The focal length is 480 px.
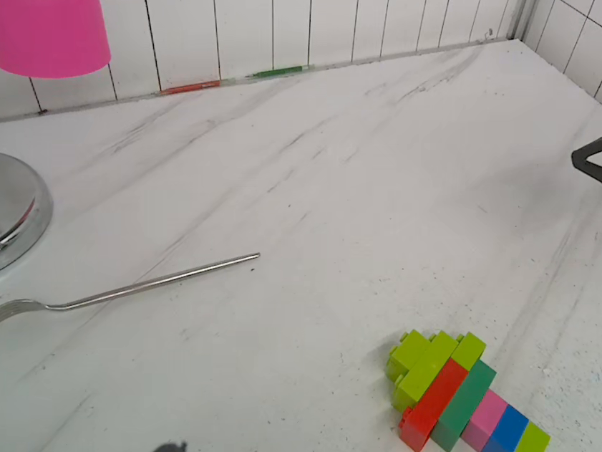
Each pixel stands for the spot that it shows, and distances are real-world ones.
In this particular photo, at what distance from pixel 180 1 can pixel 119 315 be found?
37.3 cm

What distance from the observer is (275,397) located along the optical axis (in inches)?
15.72

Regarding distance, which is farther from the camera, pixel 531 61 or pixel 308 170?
pixel 531 61

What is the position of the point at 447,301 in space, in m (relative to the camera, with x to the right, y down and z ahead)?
(0.145, 0.070, 0.457)

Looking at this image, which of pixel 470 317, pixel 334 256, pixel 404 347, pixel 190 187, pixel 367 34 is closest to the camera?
pixel 404 347

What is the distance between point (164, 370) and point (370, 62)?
1.714ft

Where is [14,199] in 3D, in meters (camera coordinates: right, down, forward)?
(-0.241, -0.025, 0.497)

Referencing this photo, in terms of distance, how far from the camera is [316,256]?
486 millimetres

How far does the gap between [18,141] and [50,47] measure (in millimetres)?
157

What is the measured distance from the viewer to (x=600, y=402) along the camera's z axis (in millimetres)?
394

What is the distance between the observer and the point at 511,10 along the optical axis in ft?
2.818

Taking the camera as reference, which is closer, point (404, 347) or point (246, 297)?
point (404, 347)

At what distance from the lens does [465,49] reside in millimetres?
782

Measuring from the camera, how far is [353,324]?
0.441 meters

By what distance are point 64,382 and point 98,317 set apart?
0.165 ft

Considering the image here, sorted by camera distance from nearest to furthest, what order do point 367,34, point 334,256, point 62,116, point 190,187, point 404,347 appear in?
1. point 404,347
2. point 334,256
3. point 190,187
4. point 62,116
5. point 367,34

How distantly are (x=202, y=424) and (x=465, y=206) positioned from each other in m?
0.337

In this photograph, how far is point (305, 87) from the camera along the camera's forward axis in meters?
0.669

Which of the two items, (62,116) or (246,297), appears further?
(62,116)

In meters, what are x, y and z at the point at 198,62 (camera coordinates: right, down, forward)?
(-0.130, -0.209, 0.691)

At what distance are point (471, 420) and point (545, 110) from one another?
1.686 ft

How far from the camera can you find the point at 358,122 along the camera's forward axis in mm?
628

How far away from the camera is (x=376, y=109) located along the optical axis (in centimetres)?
65.0
